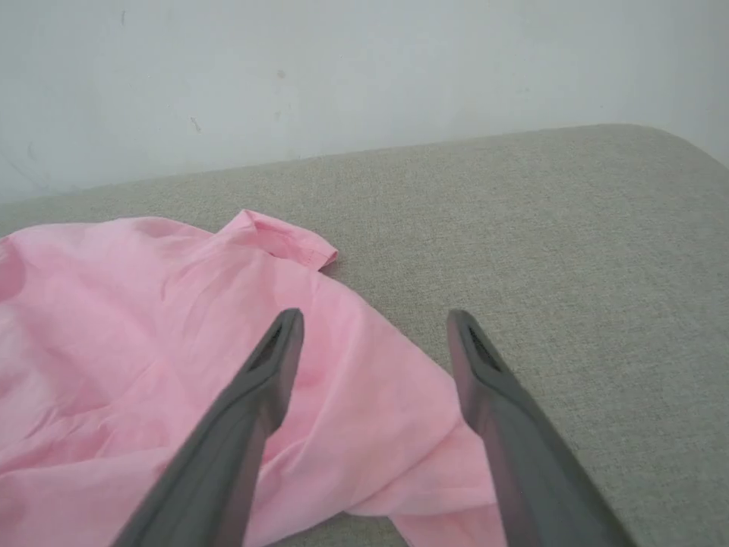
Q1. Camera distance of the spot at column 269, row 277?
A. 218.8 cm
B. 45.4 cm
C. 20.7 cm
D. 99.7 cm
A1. C

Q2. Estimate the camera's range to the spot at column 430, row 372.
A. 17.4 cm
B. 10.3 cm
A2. A

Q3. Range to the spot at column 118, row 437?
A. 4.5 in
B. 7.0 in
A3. B

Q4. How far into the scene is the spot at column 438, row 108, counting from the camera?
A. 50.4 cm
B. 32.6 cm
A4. A

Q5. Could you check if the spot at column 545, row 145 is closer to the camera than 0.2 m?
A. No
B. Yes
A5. A

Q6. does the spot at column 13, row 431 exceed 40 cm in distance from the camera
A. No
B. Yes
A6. A

